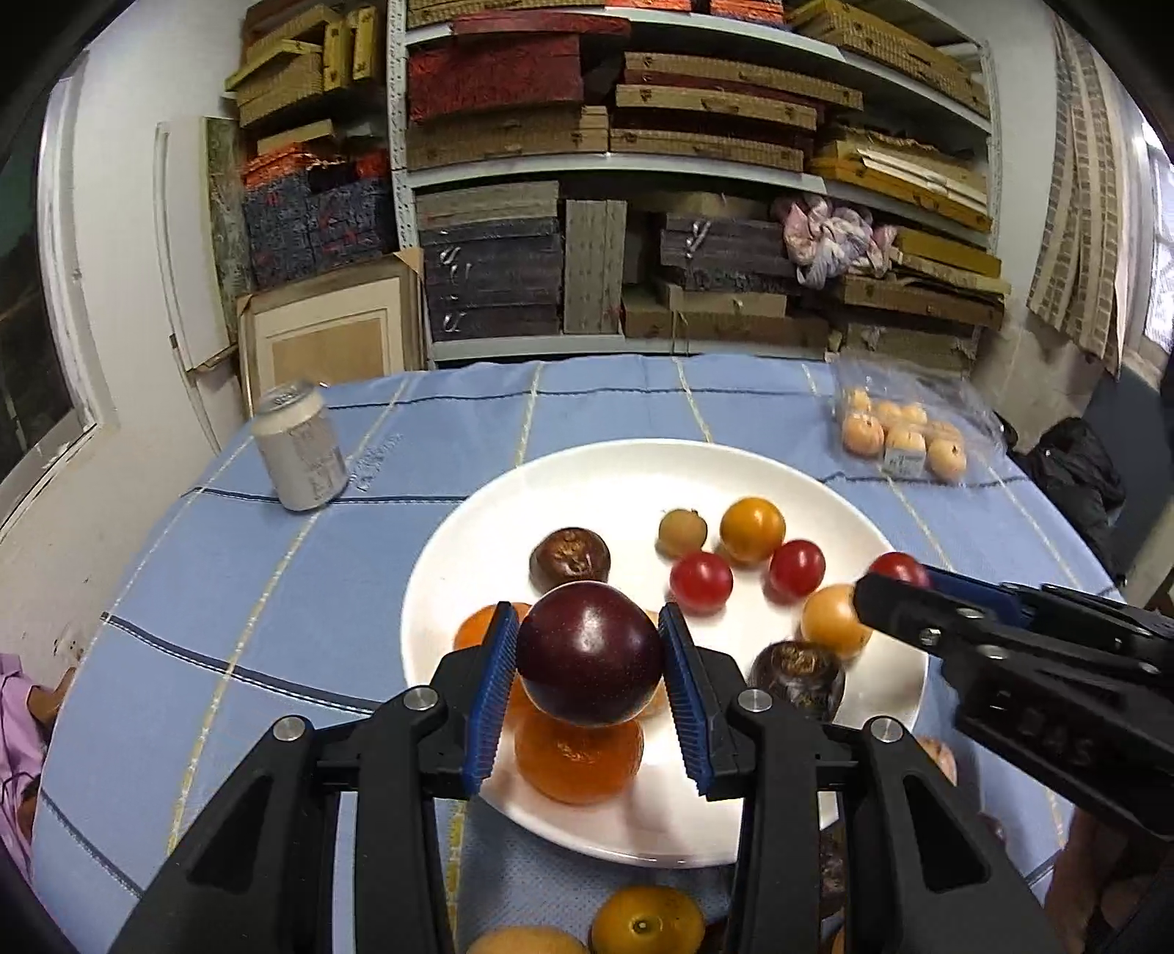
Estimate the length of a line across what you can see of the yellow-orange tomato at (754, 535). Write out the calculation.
Physical span: about 3.5 cm
Opposite edges: (725, 510), (774, 552)
Span in the image = sqrt((774 - 725)^2 + (552 - 510)^2) = 65 px
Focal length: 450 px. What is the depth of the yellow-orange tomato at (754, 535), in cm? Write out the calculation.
Distance = focal length * physical span / span in the image = 450 * 3.5 / 65 = 24.2 cm
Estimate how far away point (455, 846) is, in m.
0.136
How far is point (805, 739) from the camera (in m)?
0.061
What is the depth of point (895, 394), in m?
0.332
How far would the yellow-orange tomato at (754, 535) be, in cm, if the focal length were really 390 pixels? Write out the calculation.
Distance = focal length * physical span / span in the image = 390 * 3.5 / 65 = 21.0 cm
